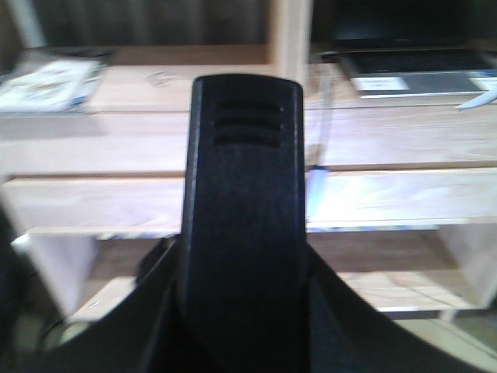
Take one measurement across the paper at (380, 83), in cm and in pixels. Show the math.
Physical size: about 9.8 cm
Edges: (352, 83), (406, 83)
Size in the image = 406 - 352 = 54 px
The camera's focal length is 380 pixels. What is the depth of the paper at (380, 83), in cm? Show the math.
Depth = focal length * physical size / size in the image = 380 * 9.8 / 54 = 69.0 cm
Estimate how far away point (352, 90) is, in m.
0.706
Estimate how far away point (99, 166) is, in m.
0.731
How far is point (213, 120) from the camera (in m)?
0.103
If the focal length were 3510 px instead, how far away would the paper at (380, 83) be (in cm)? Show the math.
Depth = focal length * physical size / size in the image = 3510 * 9.8 / 54 = 637.0 cm
